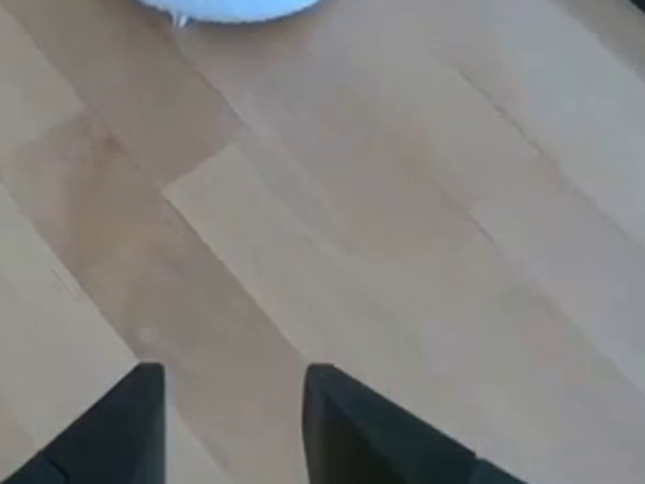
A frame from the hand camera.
Query: Looking at this photo, is pixel 194,386 or pixel 458,469 farther from where the picture was taken?
Result: Pixel 194,386.
Query: Report the depth value at pixel 423,478.
Result: 7.3 cm.
Query: depth from camera for pixel 16,190
Result: 26.3 cm.
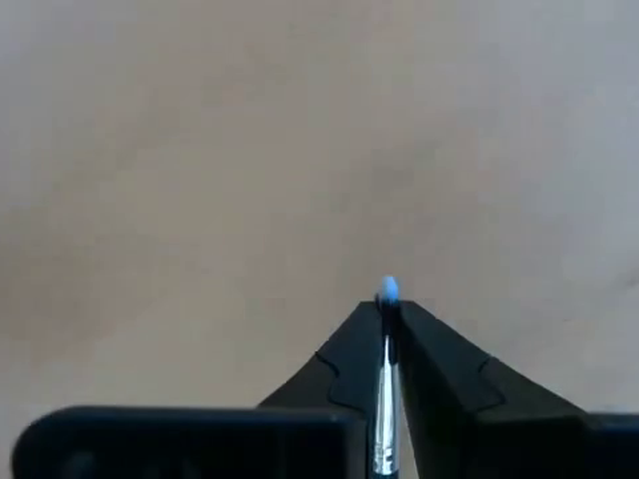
Query: Looking at this photo, is pixel 515,178 or pixel 326,390 farther from where the picture was taken?
Result: Pixel 515,178.
Query: Report the depth value at pixel 37,92.
Result: 13.1 cm.
Query: depth from camera for pixel 344,205
Result: 12.2 cm.
